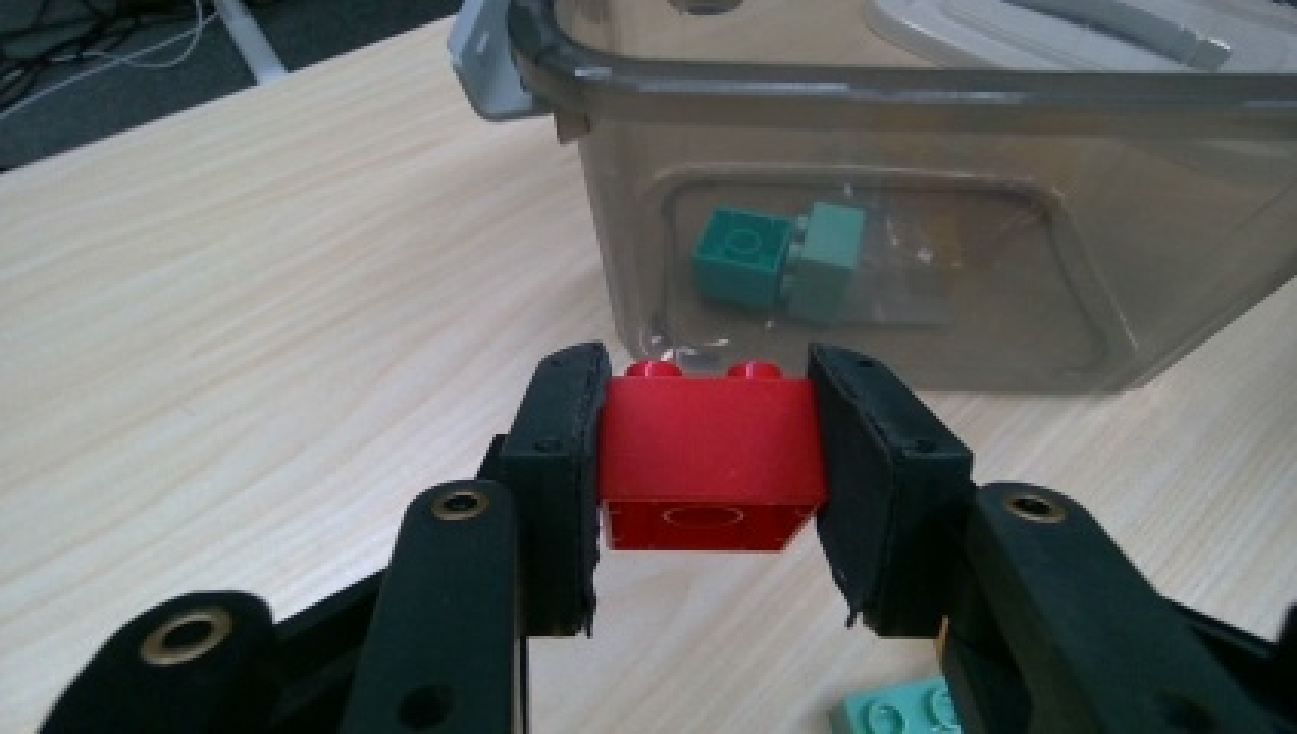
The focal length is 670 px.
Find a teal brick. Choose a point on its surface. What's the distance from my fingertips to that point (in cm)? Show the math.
Where the fingertips would meet: at (704, 411), depth ≈ 11.4 cm
Teal brick: at (741, 252), depth ≈ 18.3 cm
Ahead = object depth - fingertip depth = 18.3 - 11.4 = 6.9 cm
Right of the fingertips ≈ 1.6 cm
Down from the fingertips ≈ -3.9 cm
Total distance = √(ahead² + right² + down²) = √(6.9² + 1.6² + (-3.9)²) = 8.1 cm
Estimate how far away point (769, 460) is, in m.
0.096
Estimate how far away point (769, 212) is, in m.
0.168
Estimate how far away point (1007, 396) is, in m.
0.241
